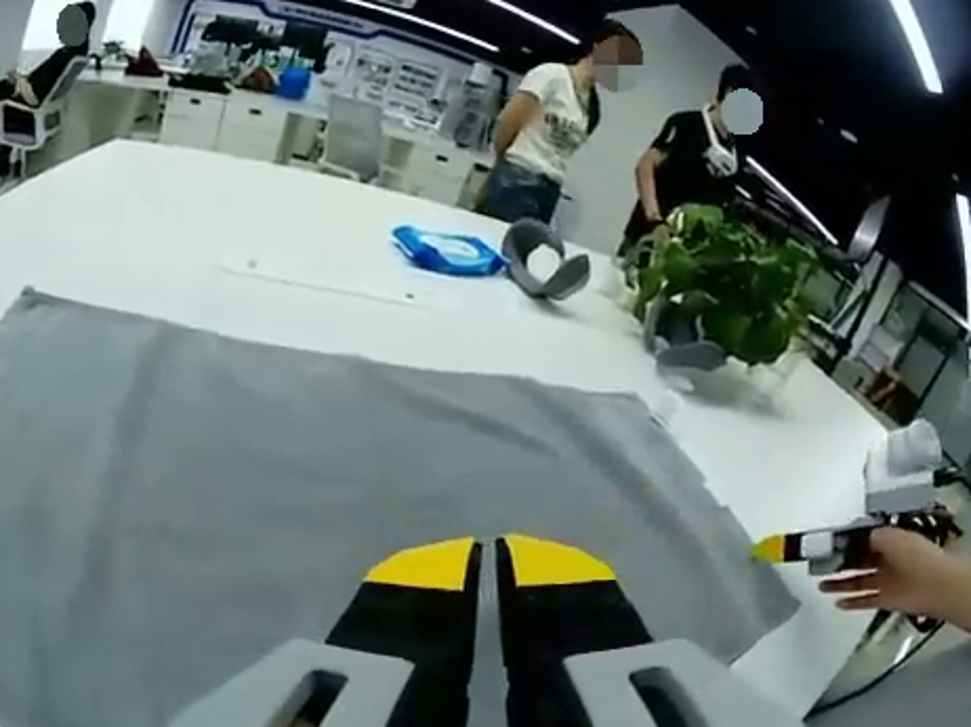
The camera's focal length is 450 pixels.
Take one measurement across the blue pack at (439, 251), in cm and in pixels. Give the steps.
Real size: about 19.0 cm
Edges: (396, 244), (506, 263)
Apparent size = sqrt((506 - 396)^2 + (263 - 244)^2) = 112 px
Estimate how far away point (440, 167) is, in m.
2.651
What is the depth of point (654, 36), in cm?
285.9
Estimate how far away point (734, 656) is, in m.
0.235
